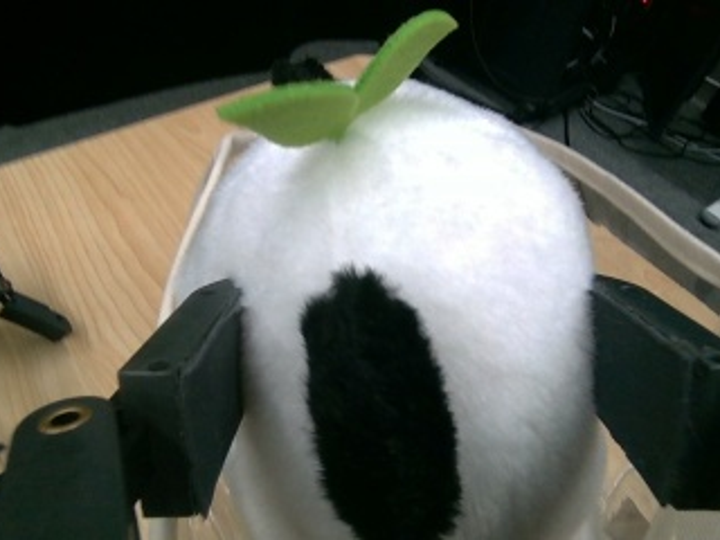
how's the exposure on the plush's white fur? Bright, nearly washed out near the top
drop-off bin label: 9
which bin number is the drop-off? 9
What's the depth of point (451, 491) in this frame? Approximately 7.9 centimetres.
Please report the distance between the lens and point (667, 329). Approximately 7.2 centimetres.
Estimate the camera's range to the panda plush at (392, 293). Approximately 8.1 centimetres.
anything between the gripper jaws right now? Yes, a black and white plush toy
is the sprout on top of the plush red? No, it's green
